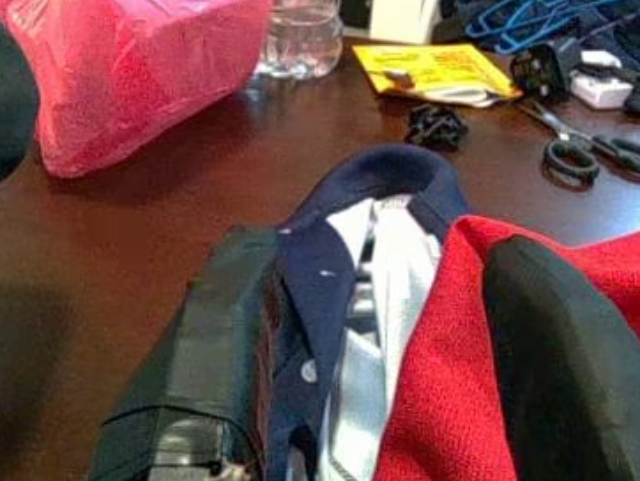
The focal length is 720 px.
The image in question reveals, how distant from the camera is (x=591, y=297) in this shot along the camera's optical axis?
8.4 centimetres

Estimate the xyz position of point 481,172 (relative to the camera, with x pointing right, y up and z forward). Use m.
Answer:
(0.102, 0.044, 0.457)

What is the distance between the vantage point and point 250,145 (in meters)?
0.465

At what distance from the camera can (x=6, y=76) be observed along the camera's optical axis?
0.715 ft

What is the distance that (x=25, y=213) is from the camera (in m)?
0.382

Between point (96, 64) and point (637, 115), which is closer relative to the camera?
point (96, 64)

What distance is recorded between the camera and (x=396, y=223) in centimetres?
32.9

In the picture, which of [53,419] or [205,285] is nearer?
[205,285]

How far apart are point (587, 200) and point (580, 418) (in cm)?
38.8

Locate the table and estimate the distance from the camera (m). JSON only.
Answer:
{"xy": [71, 294], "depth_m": 0.328}

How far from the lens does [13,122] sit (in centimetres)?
21.9

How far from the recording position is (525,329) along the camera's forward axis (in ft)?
0.291

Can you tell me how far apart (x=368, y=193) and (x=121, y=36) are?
15.2 cm

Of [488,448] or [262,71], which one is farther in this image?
[262,71]

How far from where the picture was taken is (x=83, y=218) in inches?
15.05

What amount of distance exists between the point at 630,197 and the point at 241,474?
1.396 ft

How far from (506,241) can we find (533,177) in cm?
37.4

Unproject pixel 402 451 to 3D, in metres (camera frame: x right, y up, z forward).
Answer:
(0.021, -0.055, 0.195)
